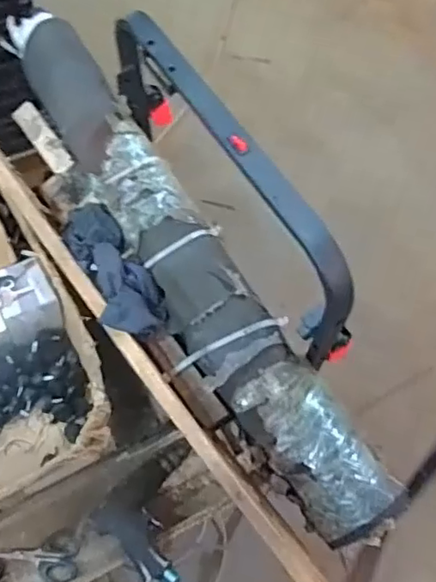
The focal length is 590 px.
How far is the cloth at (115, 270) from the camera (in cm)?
80.8
